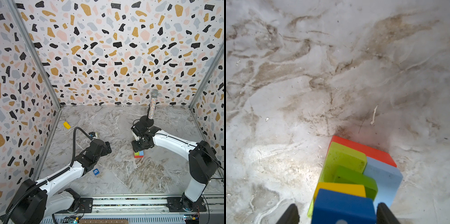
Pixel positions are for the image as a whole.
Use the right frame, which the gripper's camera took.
Projected onto the approach axis, the distance from the fingertips to the tower near (358, 169) comes to one inch.
The estimated depth of the yellow block near (339, 189) from the camera is four inches.
Per the wrist feed, pointing the jaws at the yellow block near (339, 189) needs a move up.
With the gripper as reference, the tower near (358, 169) sits to the right.
